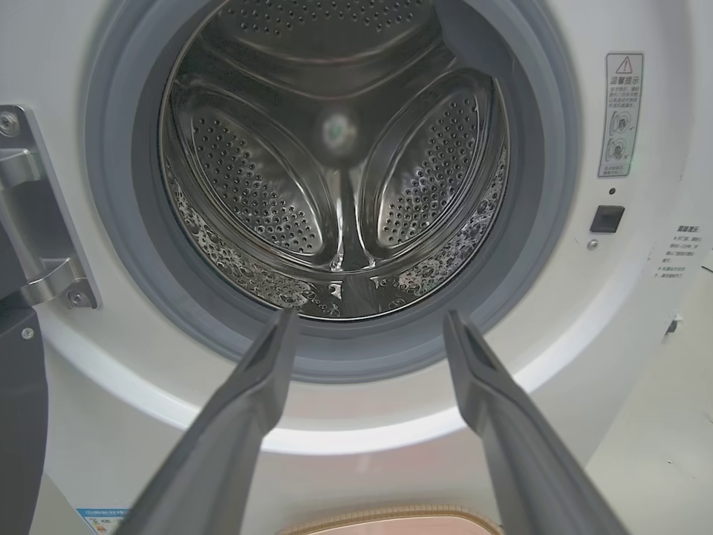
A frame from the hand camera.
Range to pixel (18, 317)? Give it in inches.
About 8.9in.
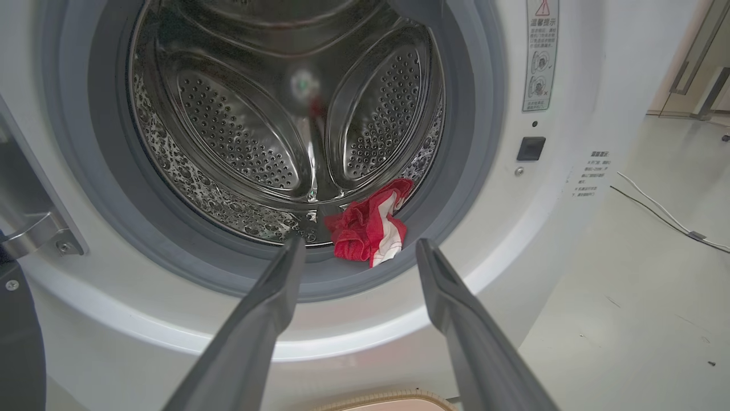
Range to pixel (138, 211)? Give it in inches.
About 8.5in.
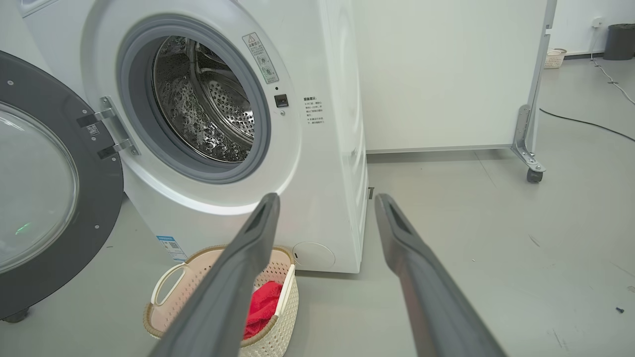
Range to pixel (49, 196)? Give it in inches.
About 17.0in.
